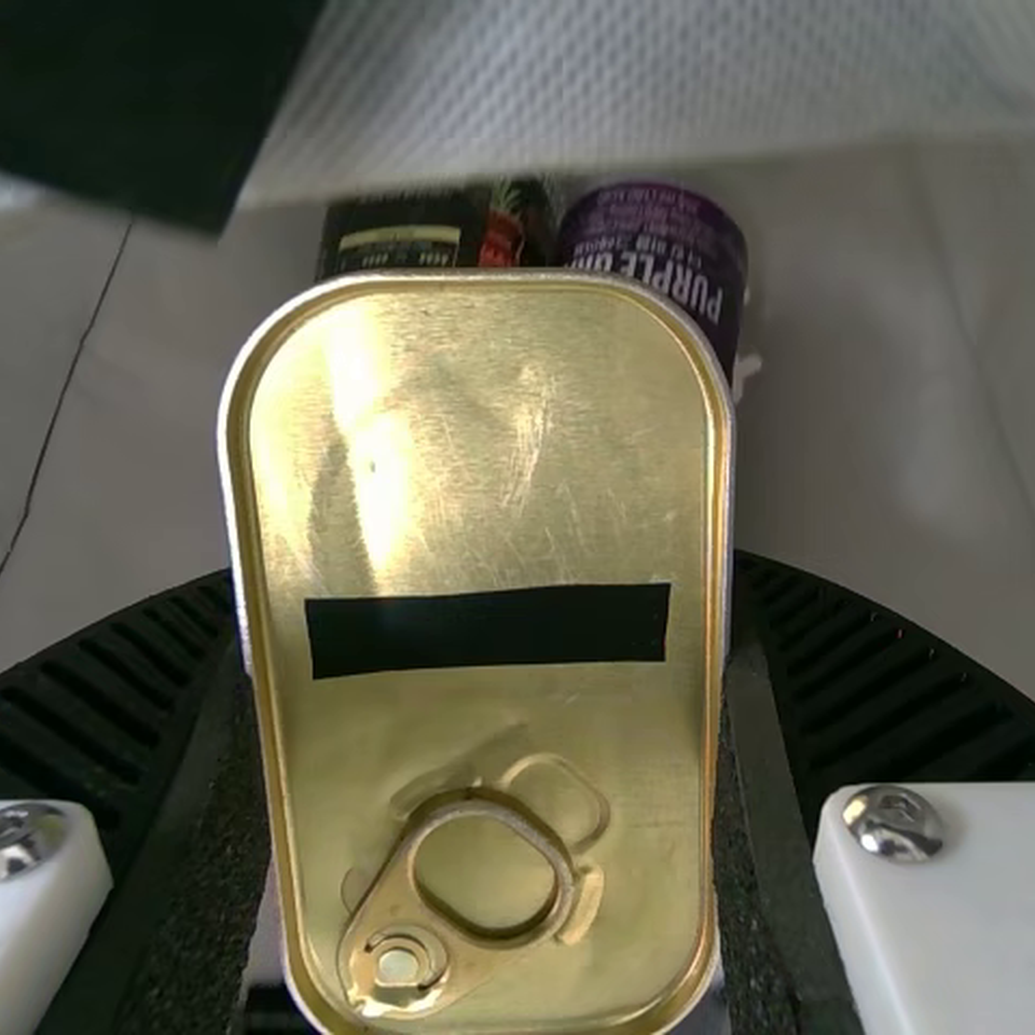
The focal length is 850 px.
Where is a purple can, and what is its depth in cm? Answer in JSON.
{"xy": [667, 249], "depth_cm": 21.7}
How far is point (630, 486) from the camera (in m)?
0.093
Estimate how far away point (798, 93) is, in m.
0.068
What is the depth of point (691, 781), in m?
0.098
